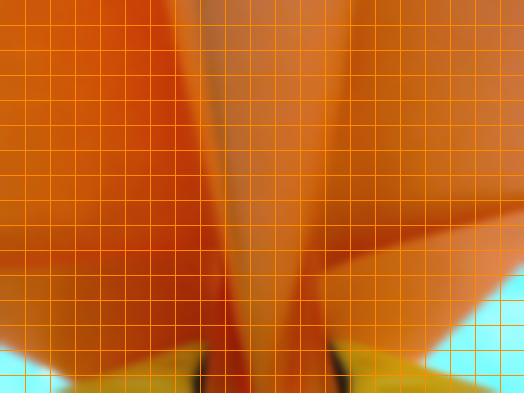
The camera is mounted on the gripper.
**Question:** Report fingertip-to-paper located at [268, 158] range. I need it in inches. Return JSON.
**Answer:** {"result_in": 1.9}

